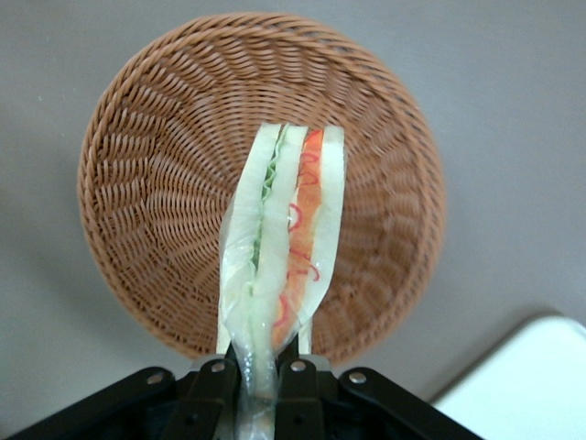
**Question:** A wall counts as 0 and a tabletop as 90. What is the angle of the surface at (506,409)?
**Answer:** 90°

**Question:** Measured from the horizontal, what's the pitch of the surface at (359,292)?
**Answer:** 56°

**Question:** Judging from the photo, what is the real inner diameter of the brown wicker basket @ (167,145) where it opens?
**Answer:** 10.5 in

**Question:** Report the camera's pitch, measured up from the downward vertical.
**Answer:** 16°

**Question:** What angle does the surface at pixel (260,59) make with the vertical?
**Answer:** 26°

